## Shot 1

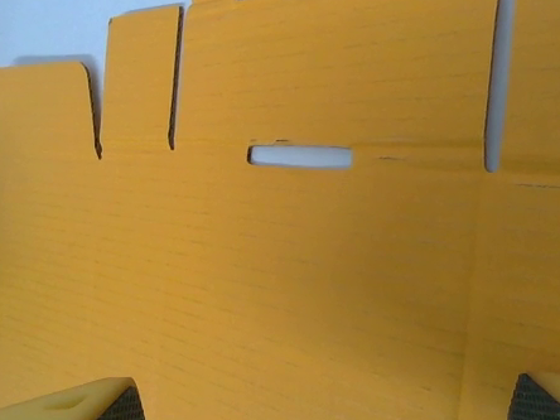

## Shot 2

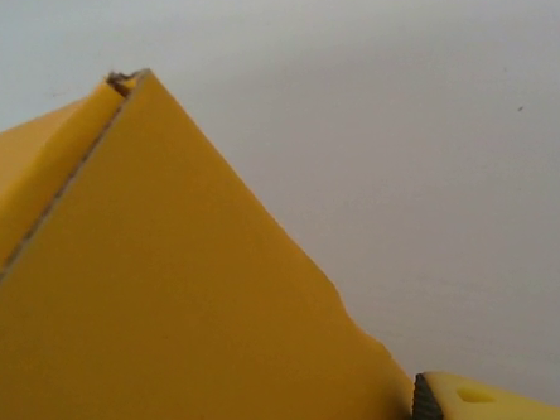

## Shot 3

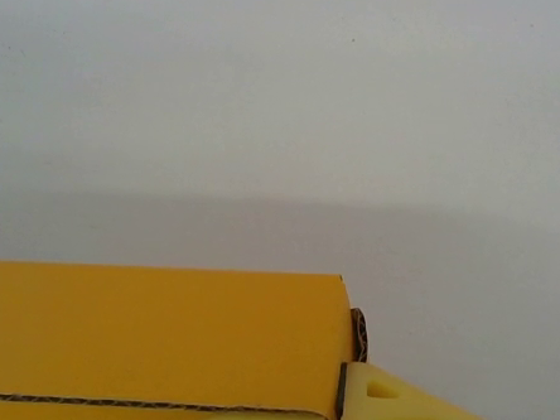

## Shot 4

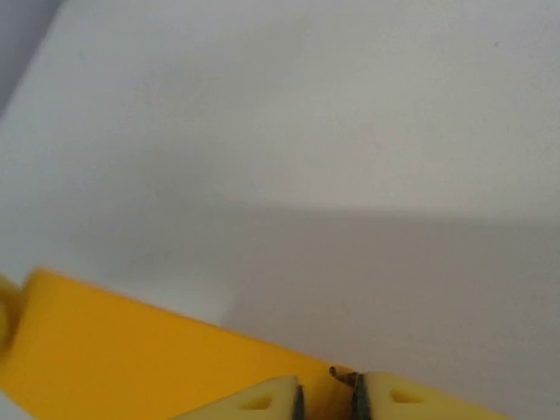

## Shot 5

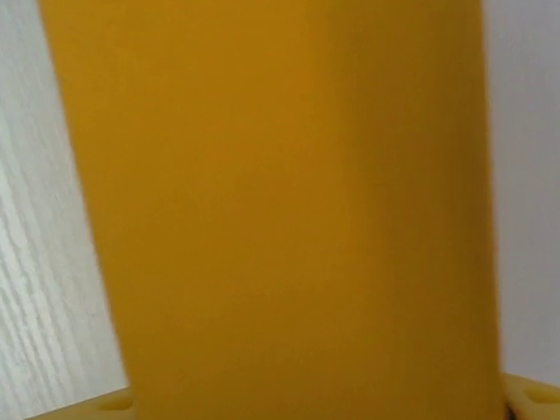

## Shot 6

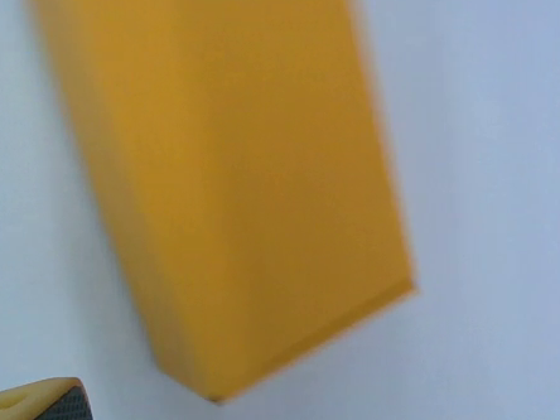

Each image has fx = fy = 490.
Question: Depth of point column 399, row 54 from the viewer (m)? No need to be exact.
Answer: 0.26 m

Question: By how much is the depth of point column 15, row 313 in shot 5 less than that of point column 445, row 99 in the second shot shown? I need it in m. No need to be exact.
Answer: 0.05 m

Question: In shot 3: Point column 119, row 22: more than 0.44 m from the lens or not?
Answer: no

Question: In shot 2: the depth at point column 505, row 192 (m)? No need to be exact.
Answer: 0.18 m

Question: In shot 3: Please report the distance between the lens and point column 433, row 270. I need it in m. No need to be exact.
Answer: 0.21 m

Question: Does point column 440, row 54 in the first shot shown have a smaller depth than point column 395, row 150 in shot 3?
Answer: yes

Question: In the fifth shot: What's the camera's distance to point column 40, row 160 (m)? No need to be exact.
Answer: 0.14 m

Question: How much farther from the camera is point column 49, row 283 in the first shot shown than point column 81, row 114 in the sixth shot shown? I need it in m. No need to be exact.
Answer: 0.05 m

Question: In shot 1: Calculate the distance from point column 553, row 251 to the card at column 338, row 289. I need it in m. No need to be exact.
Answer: 0.05 m

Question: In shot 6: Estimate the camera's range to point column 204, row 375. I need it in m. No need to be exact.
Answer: 0.17 m

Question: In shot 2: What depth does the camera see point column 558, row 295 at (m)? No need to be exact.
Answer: 0.16 m

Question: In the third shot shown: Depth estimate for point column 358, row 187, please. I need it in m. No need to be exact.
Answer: 0.23 m

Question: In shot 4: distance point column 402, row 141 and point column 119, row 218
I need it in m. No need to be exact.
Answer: 0.23 m

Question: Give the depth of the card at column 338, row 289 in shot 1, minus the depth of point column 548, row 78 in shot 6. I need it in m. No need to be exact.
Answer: -0.21 m

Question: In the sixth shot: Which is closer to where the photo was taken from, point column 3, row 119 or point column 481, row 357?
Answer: point column 3, row 119

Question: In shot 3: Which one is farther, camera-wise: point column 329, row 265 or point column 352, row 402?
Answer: point column 329, row 265

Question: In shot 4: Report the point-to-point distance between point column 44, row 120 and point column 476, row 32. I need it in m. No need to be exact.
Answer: 0.49 m

